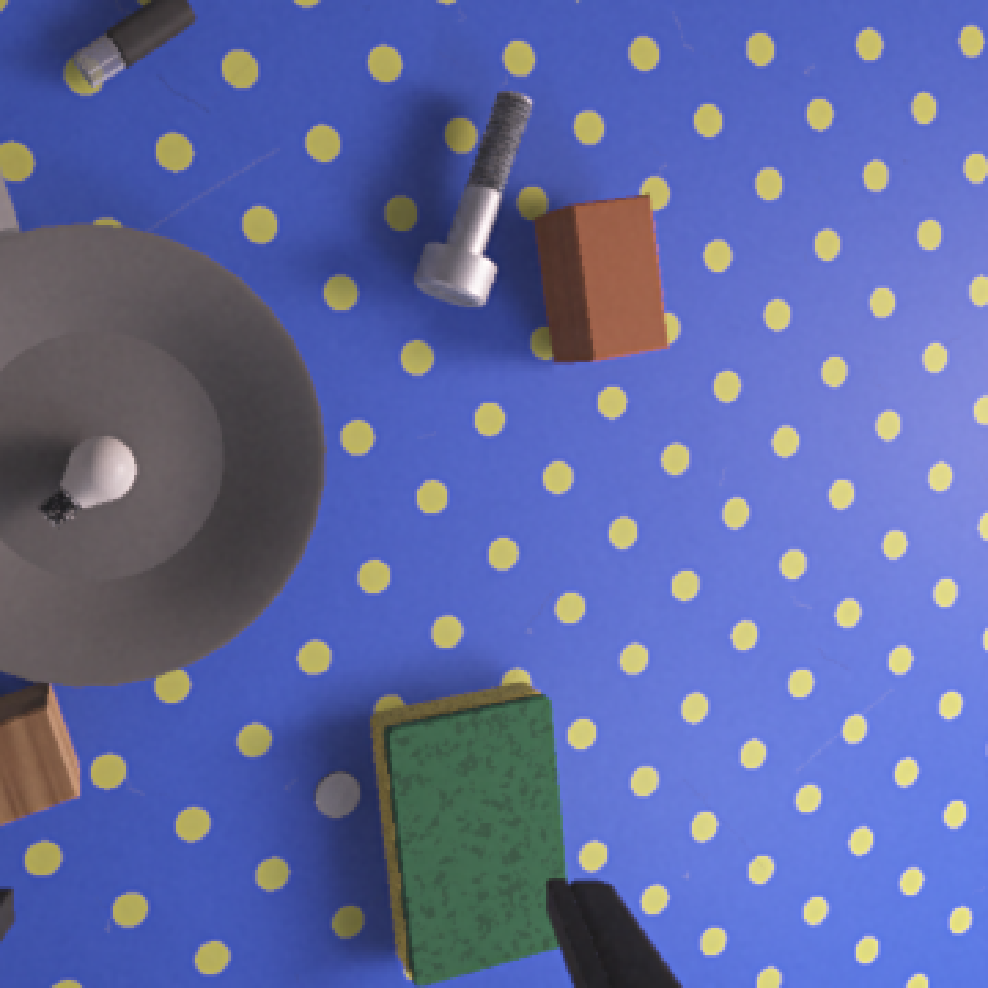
Question: What left-right shift would put the TCP in line with the bolt? Use cm. Reply in plain English.
Answer: 5.5 centimeters to the right, roughly.

Question: Based on the wrist camera, what up or down move of the end effector aligns it with the plug? Use cm. Reply in plain English.
Answer: I'd say 18.5 centimeters up.

Question: Which way is the bulb from the gripper, left or right? Reply in plain English.
Answer: Easy: left.

Question: pointing at the plate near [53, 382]: required horizontal and vertical move
Use cm. Reply in plain English.
Answer: 10.7 centimeters to the left and 6.0 centimeters up, roughly.

Question: Question for the scene: gripper goes 14 centimeters ahead in its facing direction — is the coin still beyond it? (Y/N)
Answer: Y

Question: The block near [12, 756] vs the sponge near [470, 827], closer to tool tip? Reply in plain English.
Answer: the block

Question: Is it a move to the right to line the TCP up with the plug? (Y/N)
Answer: N

Question: from the fingertips, is pixel [459, 734] under 20 centimeters away
(Y/N)
Answer: N

